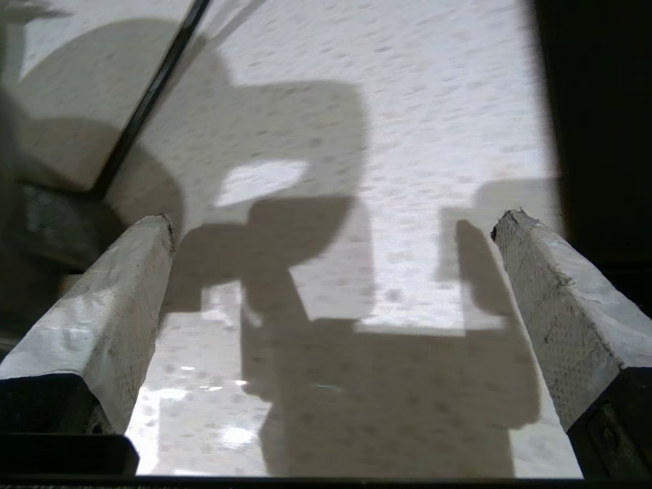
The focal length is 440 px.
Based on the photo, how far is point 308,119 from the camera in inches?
7.50

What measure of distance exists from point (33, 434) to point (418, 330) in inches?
4.63

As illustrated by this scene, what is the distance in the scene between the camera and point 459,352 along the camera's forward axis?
146mm

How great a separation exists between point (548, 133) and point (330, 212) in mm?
83

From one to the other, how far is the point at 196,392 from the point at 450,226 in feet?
0.364

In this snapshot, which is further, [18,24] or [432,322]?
[18,24]

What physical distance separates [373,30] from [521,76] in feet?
0.218

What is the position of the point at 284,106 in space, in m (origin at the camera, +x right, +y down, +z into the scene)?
(-0.018, -0.061, 0.196)

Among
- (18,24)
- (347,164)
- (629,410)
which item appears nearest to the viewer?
(629,410)

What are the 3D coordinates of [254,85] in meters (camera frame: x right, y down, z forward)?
(-0.033, -0.074, 0.203)

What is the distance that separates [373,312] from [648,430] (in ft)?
0.309

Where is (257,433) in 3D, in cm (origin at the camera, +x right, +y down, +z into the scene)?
(-2.4, 6.6, 15.0)

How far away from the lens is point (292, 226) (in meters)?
0.175

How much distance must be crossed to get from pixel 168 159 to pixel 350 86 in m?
0.088

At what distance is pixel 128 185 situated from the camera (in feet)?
0.658

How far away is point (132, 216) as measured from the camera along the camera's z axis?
194 mm

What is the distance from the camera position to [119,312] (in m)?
0.083

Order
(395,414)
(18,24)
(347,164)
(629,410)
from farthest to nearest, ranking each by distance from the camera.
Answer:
(18,24) > (347,164) > (395,414) > (629,410)

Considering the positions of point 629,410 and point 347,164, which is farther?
point 347,164

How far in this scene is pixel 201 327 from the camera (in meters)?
0.168

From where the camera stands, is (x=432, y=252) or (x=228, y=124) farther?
(x=228, y=124)

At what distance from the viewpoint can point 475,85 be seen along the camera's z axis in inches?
7.01

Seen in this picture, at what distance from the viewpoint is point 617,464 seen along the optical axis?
2.95 inches
